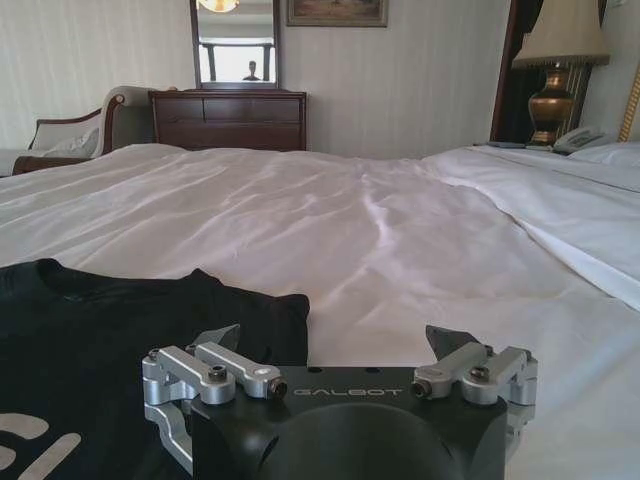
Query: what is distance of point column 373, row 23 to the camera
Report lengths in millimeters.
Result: Roughly 3085 mm.
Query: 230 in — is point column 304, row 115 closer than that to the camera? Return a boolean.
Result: True
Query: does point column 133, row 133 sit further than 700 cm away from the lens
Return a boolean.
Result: False
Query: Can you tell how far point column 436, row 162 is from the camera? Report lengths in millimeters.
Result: Approximately 1283 mm.
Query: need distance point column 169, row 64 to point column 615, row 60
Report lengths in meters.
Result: Around 3.02 m.
